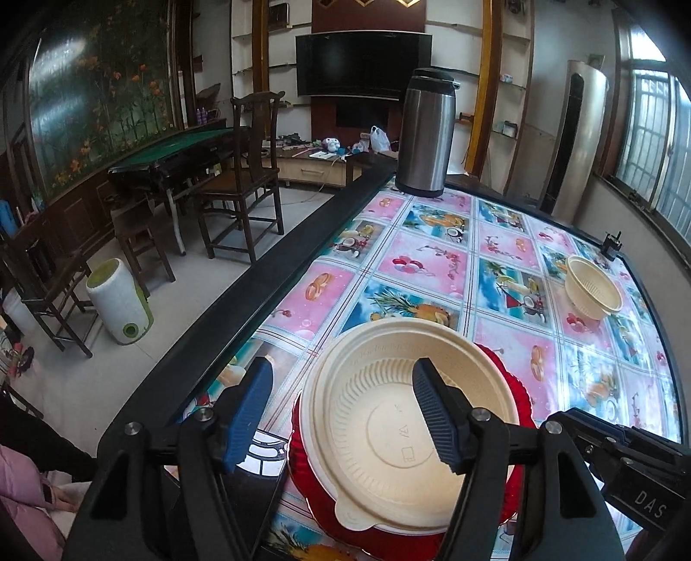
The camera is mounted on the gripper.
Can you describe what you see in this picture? A room with a table under a colourful patterned cover, holding cream bowls and a steel flask, with wooden chairs, a green-topped table and a television behind it.
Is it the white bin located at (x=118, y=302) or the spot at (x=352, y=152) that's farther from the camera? the spot at (x=352, y=152)
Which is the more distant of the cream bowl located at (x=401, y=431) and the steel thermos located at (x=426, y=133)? the steel thermos
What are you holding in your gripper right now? Nothing, the jaws are open.
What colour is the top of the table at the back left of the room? It is green.
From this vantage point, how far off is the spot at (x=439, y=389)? about 9.1 cm
